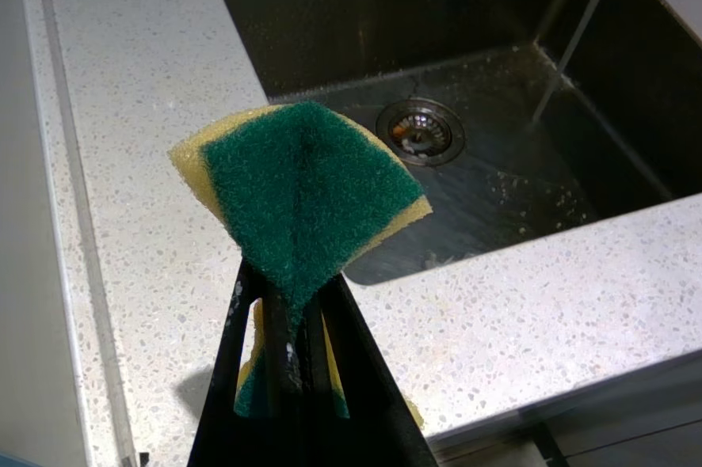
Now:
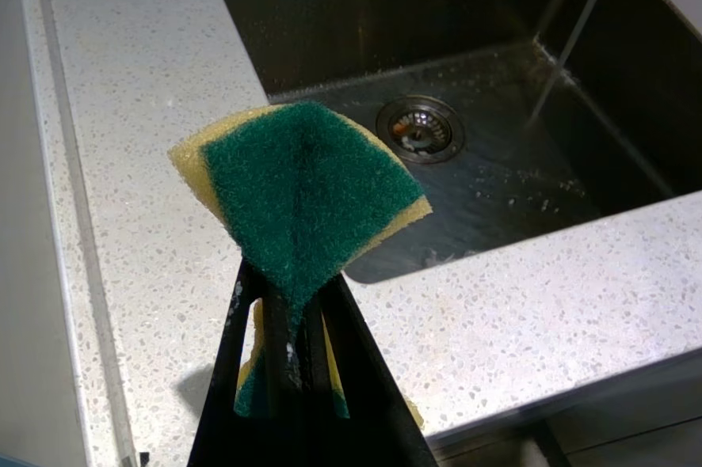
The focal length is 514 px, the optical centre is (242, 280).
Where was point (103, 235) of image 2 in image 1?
[104, 236]
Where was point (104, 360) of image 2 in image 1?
[105, 360]
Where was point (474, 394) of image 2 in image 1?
[473, 395]
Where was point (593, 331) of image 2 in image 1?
[592, 333]
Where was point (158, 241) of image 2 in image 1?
[159, 242]
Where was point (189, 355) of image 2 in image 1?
[189, 356]
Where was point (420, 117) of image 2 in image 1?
[420, 120]
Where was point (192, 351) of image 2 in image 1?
[192, 352]
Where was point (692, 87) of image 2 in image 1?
[691, 91]
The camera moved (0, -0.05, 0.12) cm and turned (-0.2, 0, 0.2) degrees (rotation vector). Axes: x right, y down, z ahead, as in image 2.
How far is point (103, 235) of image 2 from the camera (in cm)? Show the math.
In image 1: (104, 236)
Lens distortion: small
With the camera's turn undone = (104, 236) rotated by (0.2, 0, -0.2) degrees = (104, 235)
Parallax in x = 104 − 103 = 1 px, too small to triangulate
Depth by eye ≈ 33.6 cm
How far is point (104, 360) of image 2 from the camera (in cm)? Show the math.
In image 1: (105, 360)
Lens distortion: small
With the camera's turn undone = (105, 360) rotated by (0.2, 0, -0.2) degrees = (105, 359)
Parallax in x = 105 − 104 = 1 px, too small to triangulate
Depth by eye ≈ 27.8 cm
